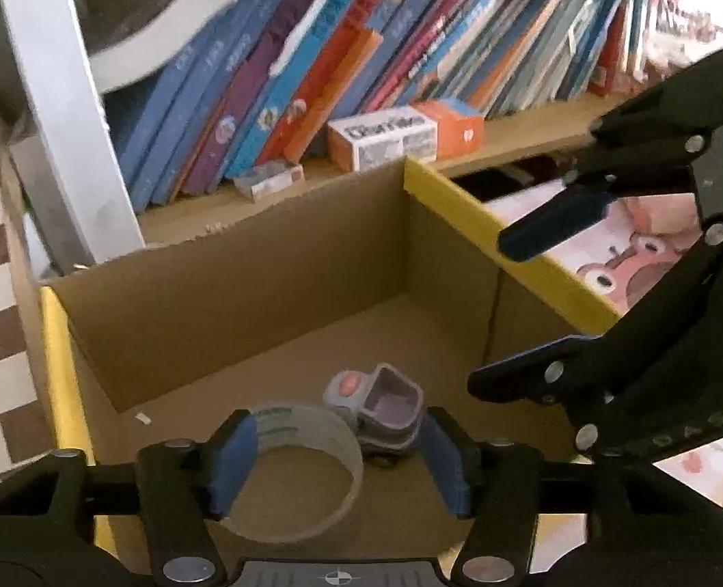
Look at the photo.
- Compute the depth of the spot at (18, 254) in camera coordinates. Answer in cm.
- Maybe 28.6 centimetres.
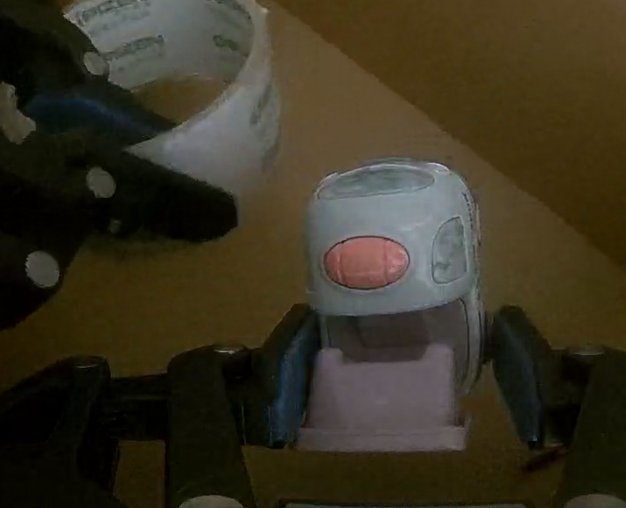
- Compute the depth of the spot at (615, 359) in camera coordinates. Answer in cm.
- Maybe 9.3 centimetres.
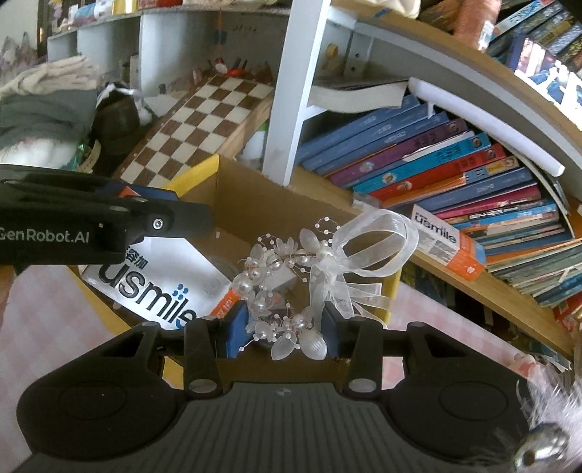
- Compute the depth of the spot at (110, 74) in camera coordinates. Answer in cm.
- Maybe 66.6 centimetres.
